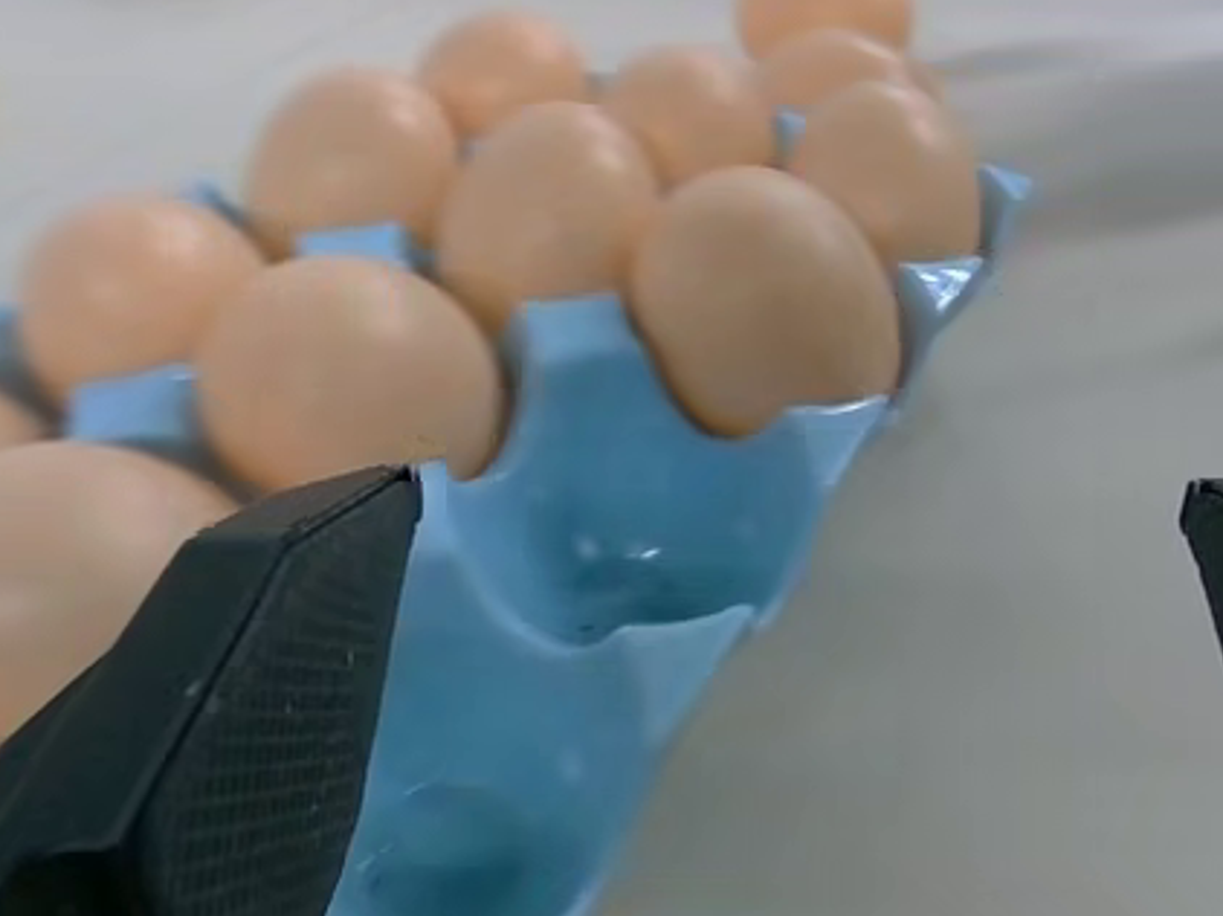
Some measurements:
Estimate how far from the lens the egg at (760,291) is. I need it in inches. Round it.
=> It's roughly 7 inches from the lens.
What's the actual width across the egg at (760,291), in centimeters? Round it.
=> Close to 4 centimeters.
